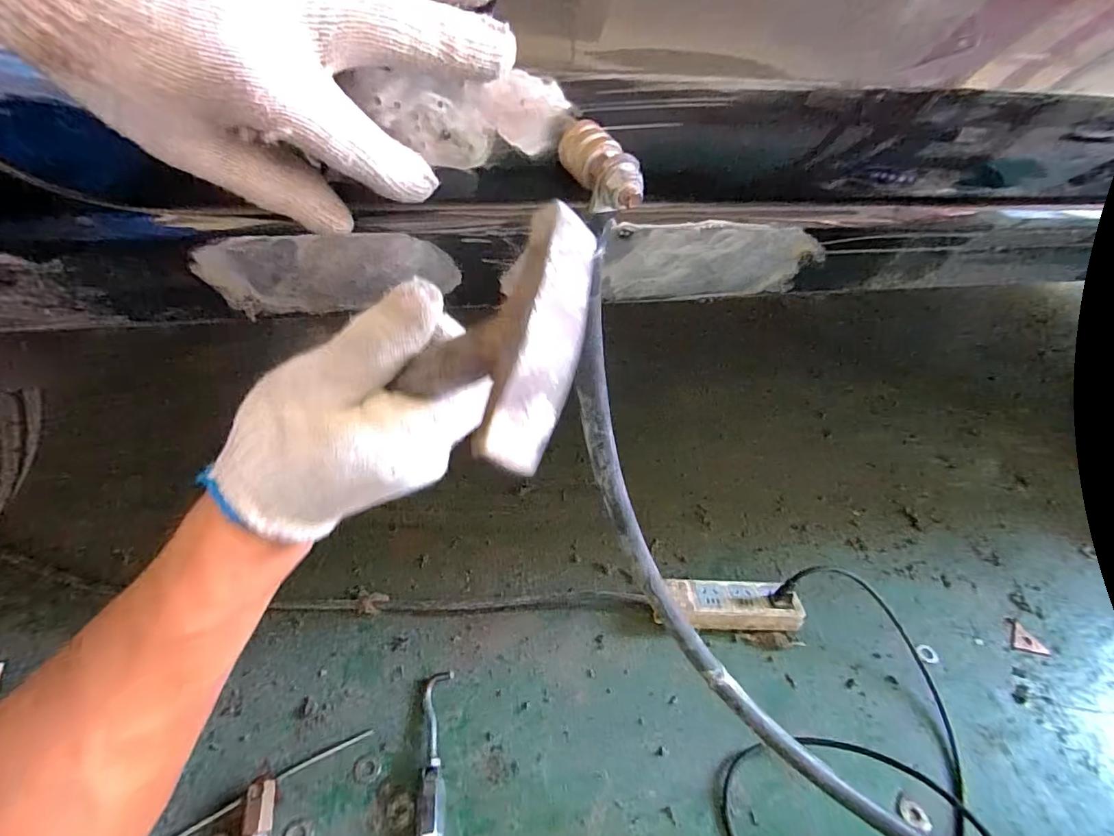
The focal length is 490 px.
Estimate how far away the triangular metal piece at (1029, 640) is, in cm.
62.4
